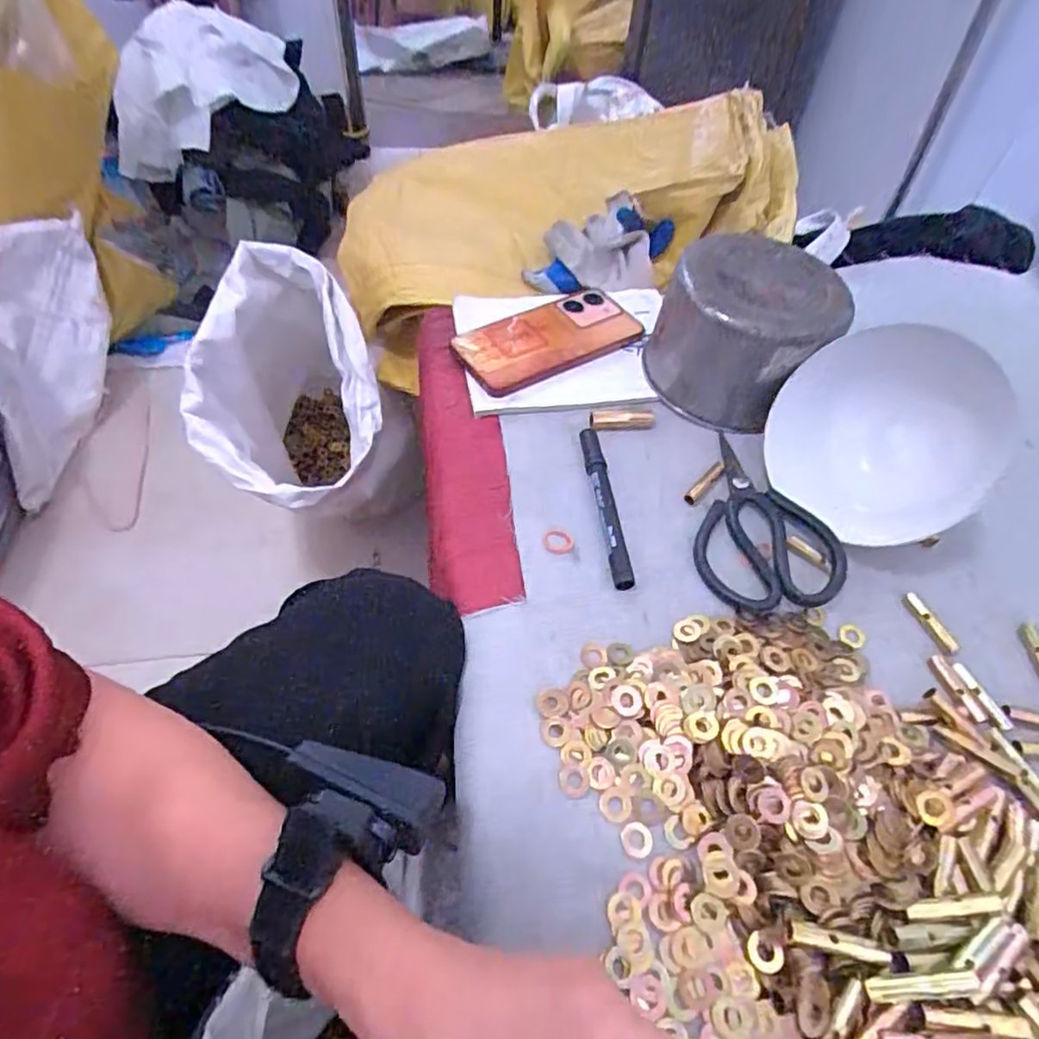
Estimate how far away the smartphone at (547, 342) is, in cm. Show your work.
Edge pixels: (467, 372), (627, 312)
Actual size across the line of sight ≈ 15.1 cm
Size in pixels = sqrt((627 - 467)^2 + (372 - 312)^2) = 171 px
Focal length ≈ 630 px
Depth = focal length * actual size / size in pixels = 630 * 15.1 / 171 = 55.6 cm
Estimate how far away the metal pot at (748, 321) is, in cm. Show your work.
Edge pixels: (786, 242), (703, 426)
Actual size across the line of sight ≈ 16.3 cm
Size in pixels = sqrt((786 - 703)^2 + (426 - 242)^2) = 202 px
Depth = focal length * actual size / size in pixels = 630 * 16.3 / 202 = 50.8 cm
